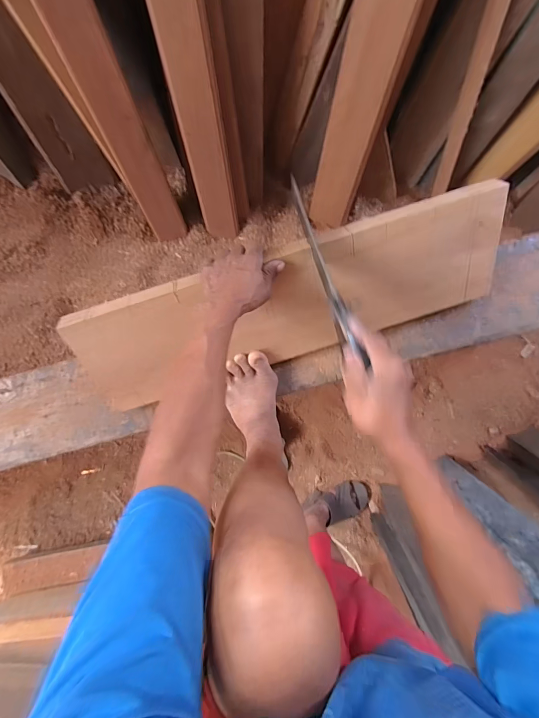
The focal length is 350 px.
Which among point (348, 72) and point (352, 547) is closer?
point (348, 72)

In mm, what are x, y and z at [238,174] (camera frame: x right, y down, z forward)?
(-73, -442, 843)

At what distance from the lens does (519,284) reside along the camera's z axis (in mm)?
672

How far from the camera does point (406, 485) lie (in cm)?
37.9

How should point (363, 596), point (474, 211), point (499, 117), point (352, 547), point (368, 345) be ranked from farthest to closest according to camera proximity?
point (352, 547)
point (499, 117)
point (363, 596)
point (474, 211)
point (368, 345)

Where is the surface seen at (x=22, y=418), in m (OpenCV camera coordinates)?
(-0.479, 0.116, 0.684)

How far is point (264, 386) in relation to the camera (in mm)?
636

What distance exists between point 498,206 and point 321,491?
1.00 m

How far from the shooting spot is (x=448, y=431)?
1225 millimetres

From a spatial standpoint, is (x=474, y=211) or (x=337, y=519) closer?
(x=474, y=211)

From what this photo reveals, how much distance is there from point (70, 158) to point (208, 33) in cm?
42.8

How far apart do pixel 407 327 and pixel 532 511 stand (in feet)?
2.44

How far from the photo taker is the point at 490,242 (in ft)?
1.90

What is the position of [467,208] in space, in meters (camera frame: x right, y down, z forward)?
(0.296, -0.226, 0.527)

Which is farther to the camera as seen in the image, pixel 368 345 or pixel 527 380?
pixel 527 380

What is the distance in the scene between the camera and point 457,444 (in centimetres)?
123.9

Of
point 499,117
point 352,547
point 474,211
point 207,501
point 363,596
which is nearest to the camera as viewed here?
point 207,501

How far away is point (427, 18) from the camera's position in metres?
0.58

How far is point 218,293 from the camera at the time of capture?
0.48 m

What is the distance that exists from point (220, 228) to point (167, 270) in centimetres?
18.4

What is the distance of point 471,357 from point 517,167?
59.2 centimetres

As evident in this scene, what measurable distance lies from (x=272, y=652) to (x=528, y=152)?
1.15 m

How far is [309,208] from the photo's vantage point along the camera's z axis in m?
0.98
